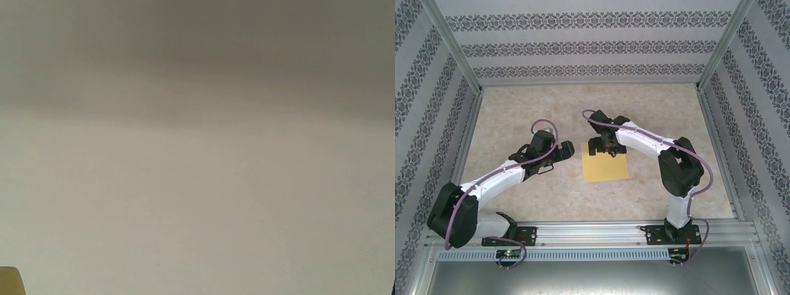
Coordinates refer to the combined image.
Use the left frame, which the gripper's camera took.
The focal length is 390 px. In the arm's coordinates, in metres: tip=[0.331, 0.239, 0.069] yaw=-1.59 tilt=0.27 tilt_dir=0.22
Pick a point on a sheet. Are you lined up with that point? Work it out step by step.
Sheet: pixel (209, 147)
Spot straight below the gripper: (220, 201)
Error right in the image ≈ -0.004 m
Error up in the image ≈ 0.022 m
Image right, in the arm's axes = (cos(yaw), sin(yaw)) = (cos(-1.59), sin(-1.59)) = (-0.019, -1.000)
Image up, in the arm's axes = (-sin(yaw), cos(yaw)) = (1.000, -0.019)
Move = error right · image right + error up · image up = -0.004 · (-0.019, -1.000) + 0.022 · (1.000, -0.019) = (0.022, 0.004) m
Target = tip + move = (0.331, 0.239) + (0.022, 0.004) = (0.353, 0.243) m
Length of the move = √(0.022² + 0.004²) = 0.022 m
Lined up (within 0.02 m)? 0.022 ≥ 0.02, so no
